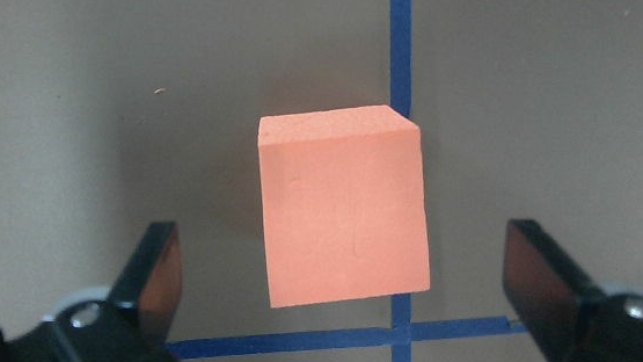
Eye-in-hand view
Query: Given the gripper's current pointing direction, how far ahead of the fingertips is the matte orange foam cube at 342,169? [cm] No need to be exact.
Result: 4 centimeters
